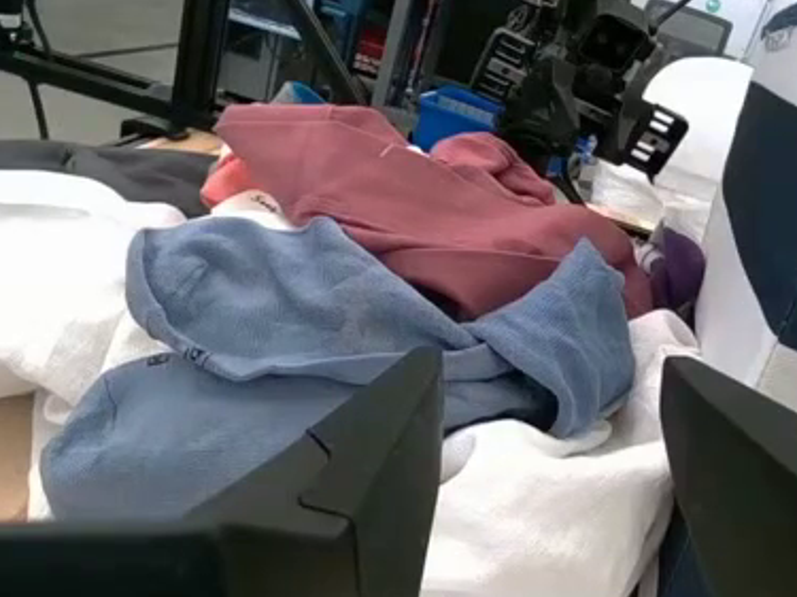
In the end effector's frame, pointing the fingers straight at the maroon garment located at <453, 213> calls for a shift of 3 centimetres left and 3 centimetres down.
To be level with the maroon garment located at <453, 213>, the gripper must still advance 20 centimetres.
